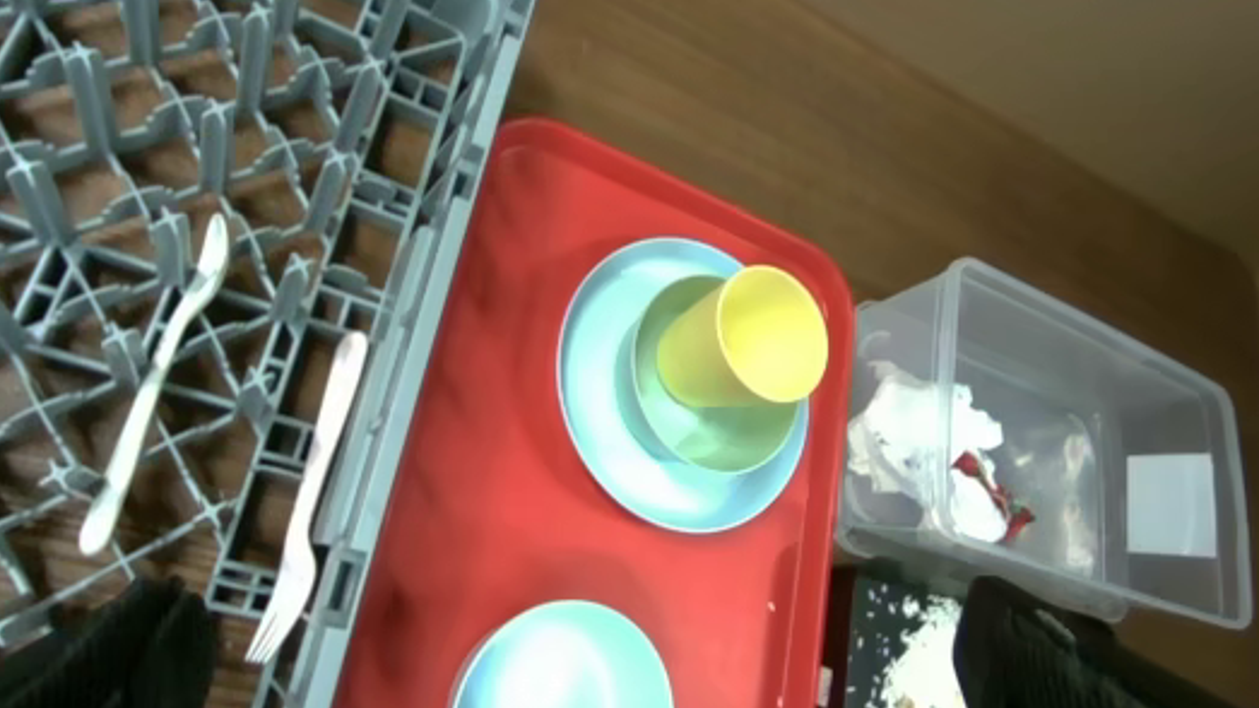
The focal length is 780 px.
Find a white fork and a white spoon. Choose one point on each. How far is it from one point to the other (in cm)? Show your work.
White fork: pixel (314, 497), depth ≈ 36.5 cm
White spoon: pixel (150, 388), depth ≈ 34.7 cm
Offset across the image ≈ 8.5 cm
Depth offset = 36.5 - 34.7 = 1.8 cm
Distance = sqrt(offset across the image^2 + depth offset^2) = sqrt(8.5^2 + 1.8^2) = 8.7 cm
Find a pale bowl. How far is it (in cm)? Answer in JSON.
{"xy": [692, 427], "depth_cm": 48.6}
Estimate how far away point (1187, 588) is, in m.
0.586
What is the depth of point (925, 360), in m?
0.491
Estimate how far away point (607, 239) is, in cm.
50.2
